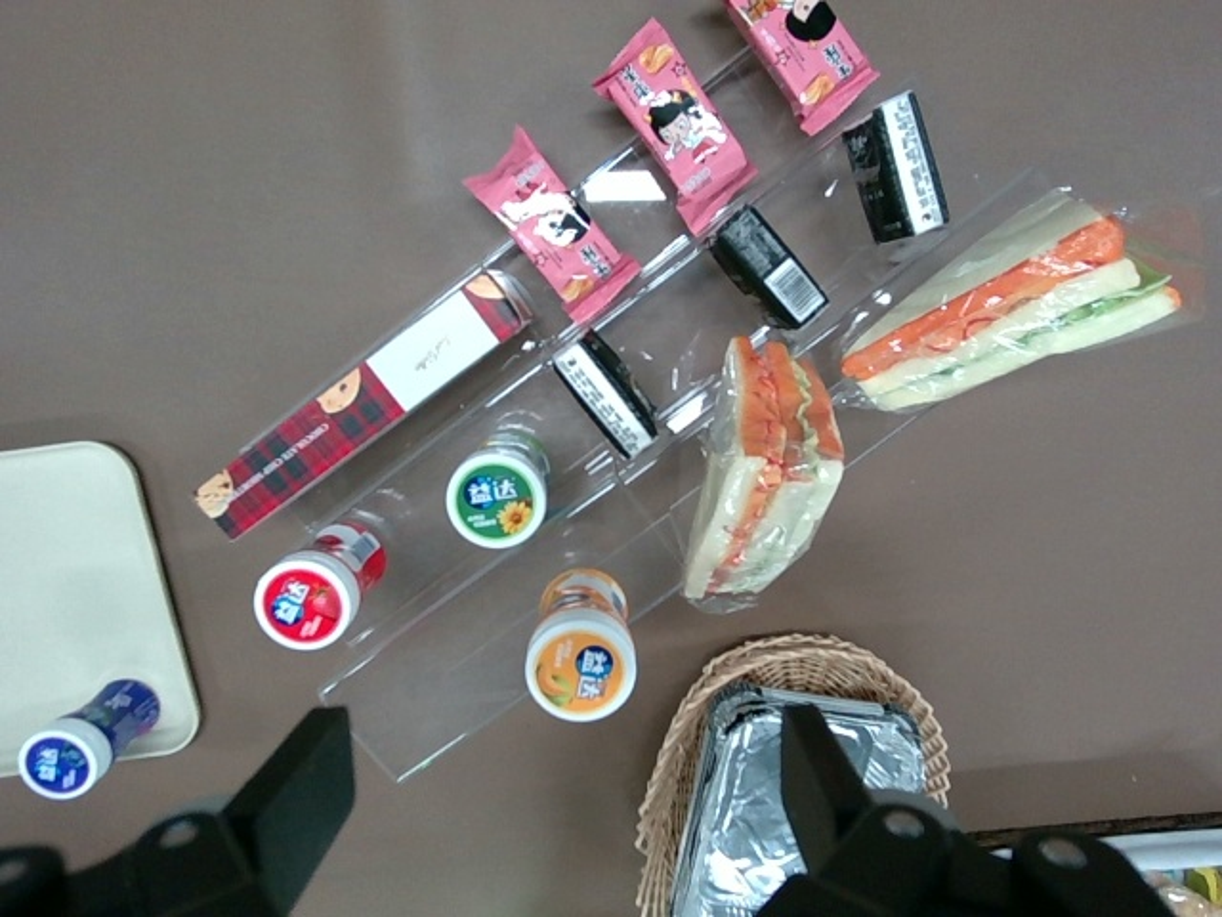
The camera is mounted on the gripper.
Depth estimate for the sandwich seen at (1051, 285), please. No need to be exact.
326 mm
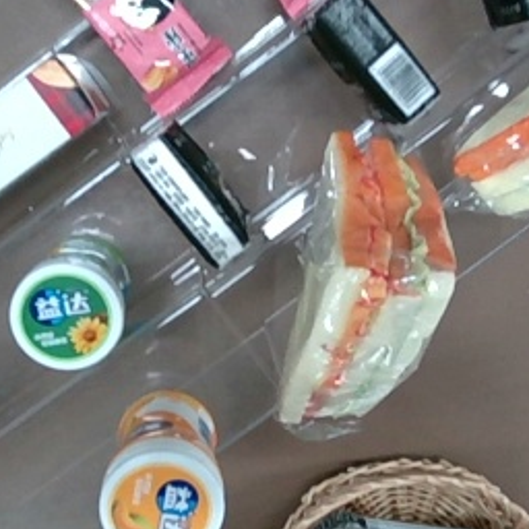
Depth estimate for the small dark packet seen at (352, 34), please. No need to be exact.
395 mm
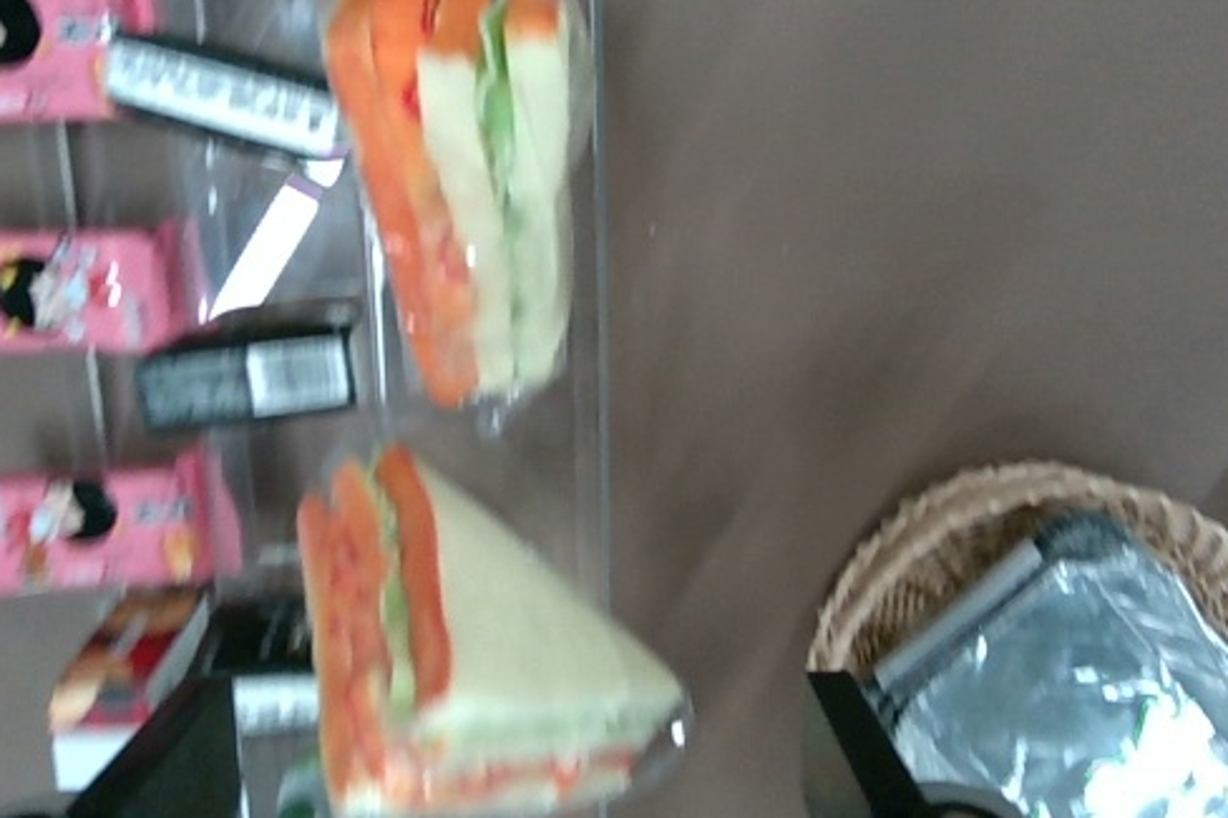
Depth estimate for the sandwich seen at (481, 693), please. No need to be exact.
239 mm
